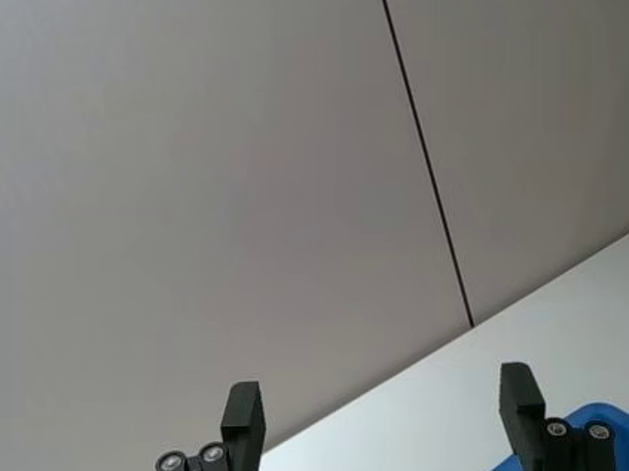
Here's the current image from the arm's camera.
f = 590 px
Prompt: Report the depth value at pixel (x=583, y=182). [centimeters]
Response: 62.5cm

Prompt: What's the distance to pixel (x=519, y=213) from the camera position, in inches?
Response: 23.7in

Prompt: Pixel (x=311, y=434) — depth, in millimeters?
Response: 531mm

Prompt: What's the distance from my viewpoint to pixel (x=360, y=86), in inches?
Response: 19.8in

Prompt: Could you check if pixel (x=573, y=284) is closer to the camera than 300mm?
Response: No

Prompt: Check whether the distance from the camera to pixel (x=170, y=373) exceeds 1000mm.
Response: No

